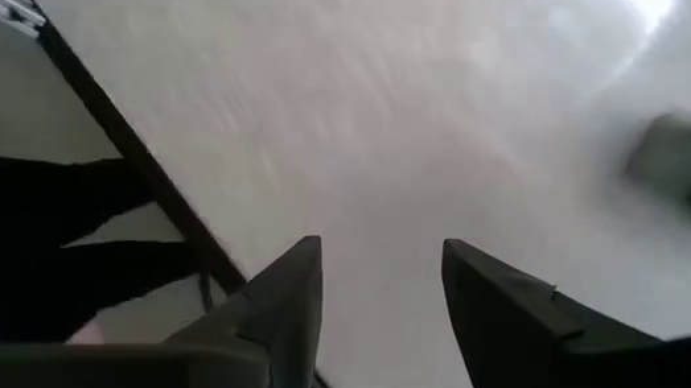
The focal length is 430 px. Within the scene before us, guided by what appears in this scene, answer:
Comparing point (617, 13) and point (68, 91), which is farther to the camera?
point (68, 91)

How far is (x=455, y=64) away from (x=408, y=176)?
2.37 inches

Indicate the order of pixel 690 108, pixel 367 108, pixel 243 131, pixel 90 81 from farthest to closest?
1. pixel 90 81
2. pixel 243 131
3. pixel 367 108
4. pixel 690 108

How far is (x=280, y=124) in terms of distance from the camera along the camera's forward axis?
249 mm

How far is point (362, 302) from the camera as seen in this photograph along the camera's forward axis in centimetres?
25.0

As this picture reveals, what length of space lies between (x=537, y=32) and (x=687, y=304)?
0.135 meters

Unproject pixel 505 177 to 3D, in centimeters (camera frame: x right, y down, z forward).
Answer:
(7.7, -0.8, 20.7)

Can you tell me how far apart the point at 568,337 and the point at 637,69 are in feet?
0.538

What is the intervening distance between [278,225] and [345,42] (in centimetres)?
11.4

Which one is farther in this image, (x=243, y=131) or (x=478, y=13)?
(x=243, y=131)

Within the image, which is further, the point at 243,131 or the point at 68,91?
the point at 68,91

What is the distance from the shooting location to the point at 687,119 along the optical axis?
0.572 ft

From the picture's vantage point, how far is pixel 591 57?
18.3cm

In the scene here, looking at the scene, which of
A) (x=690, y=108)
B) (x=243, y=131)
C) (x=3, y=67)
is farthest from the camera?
(x=3, y=67)

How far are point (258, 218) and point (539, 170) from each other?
0.162 metres

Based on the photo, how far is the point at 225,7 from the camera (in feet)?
0.817

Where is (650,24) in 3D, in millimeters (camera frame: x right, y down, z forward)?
(124, -69, 173)

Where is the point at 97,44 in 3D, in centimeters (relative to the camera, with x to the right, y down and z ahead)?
(-17.6, -10.6, 29.5)

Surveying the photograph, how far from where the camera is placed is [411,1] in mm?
207

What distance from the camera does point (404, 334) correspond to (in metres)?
0.243

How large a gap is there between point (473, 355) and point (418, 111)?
0.146 metres

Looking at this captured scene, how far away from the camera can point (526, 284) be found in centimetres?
7.9

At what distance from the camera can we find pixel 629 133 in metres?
0.183
